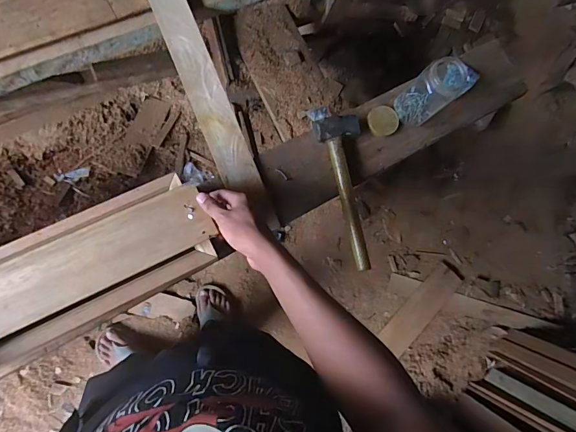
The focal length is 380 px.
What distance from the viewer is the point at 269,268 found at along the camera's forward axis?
495mm

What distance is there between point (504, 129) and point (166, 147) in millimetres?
1352

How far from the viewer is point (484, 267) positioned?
1.580 meters

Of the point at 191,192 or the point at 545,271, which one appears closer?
the point at 191,192

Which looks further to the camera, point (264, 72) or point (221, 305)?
point (221, 305)

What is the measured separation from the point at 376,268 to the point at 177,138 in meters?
0.887

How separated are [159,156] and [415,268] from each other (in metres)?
1.056

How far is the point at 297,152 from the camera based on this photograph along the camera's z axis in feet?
2.401

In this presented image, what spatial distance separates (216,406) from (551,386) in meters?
1.461

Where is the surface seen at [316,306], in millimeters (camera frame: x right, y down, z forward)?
(35, 111, 465)

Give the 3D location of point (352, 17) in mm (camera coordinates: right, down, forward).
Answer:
(252, -773, 1472)

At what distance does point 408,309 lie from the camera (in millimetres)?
1442

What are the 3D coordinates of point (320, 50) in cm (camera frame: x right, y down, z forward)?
(12.4, -63.4, 144.8)

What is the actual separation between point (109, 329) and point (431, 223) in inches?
48.45

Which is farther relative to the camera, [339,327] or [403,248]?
[403,248]

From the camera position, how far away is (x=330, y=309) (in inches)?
18.15

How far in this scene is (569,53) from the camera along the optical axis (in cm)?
145.4

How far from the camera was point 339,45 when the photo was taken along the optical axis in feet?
4.813

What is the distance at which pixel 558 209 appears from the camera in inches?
61.80

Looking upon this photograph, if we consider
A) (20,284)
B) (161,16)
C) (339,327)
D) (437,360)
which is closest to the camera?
(339,327)

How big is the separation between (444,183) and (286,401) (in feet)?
4.218

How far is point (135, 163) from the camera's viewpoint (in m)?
1.322

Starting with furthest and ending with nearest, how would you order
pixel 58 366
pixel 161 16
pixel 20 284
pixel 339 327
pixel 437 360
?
pixel 437 360 → pixel 58 366 → pixel 161 16 → pixel 20 284 → pixel 339 327
